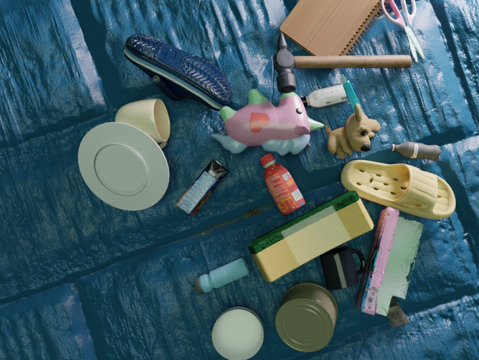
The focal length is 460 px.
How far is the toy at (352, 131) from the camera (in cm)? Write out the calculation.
Edge pixels: (329, 151), (375, 119)
Actual size ≈ 12.5 cm
Apparent size = √((375 - 329)² + (151 - 119)²) = 56 px
Distance = focal length · actual size / apparent size = 460 · 12.5 / 56 = 102.7 cm
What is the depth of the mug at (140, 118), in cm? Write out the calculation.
Edge pixels: (119, 109), (168, 138)
Actual size ≈ 12.8 cm
Apparent size = √((168 - 119)² + (138 - 109)²) = 57 px
Distance = focal length · actual size / apparent size = 460 · 12.8 / 57 = 103.3 cm
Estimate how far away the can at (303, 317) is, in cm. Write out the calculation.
Edge pixels: (306, 282), (306, 352)
Actual size ≈ 15.0 cm
Apparent size = 352 - 282 = 70 px
Distance = focal length · actual size / apparent size = 460 · 15.0 / 70 = 98.6 cm
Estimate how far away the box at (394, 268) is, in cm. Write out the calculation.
Edge pixels: (397, 209), (371, 314)
Actual size ≈ 23.5 cm
Apparent size = √((397 - 371)² + (314 - 209)²) = 108 px
Distance = focal length · actual size / apparent size = 460 · 23.5 / 108 = 100.1 cm
